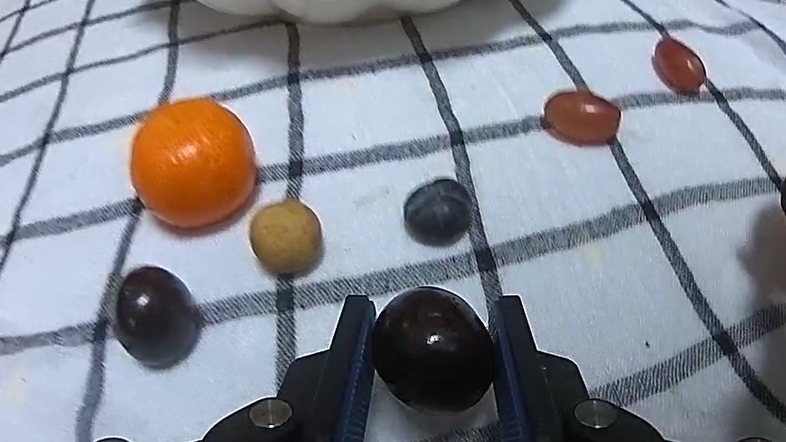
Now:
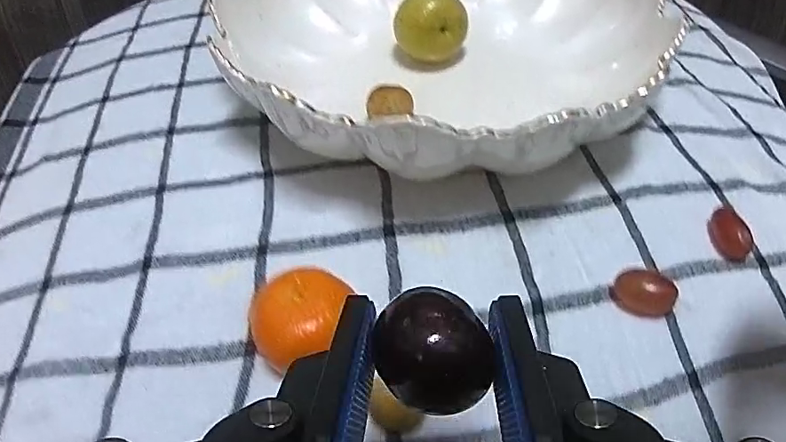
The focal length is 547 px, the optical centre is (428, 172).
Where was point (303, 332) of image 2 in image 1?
[178, 158]
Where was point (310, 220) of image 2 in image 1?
[212, 77]
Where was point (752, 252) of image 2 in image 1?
[706, 84]
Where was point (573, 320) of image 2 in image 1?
[498, 150]
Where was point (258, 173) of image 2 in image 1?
[164, 44]
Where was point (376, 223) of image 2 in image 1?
[280, 73]
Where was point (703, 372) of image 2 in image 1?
[661, 203]
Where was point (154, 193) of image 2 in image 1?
[61, 77]
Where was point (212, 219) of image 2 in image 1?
[115, 90]
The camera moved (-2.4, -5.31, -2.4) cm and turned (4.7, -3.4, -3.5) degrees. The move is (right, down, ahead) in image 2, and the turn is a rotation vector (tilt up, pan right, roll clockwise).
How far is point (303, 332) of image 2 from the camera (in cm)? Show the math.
Same point in image 1: (178, 158)
Lens distortion: too large to triangulate
Estimated depth ≈ 18.7 cm
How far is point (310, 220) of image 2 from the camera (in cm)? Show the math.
Same point in image 1: (212, 77)
Lens distortion: too large to triangulate
Estimated depth ≈ 26.9 cm
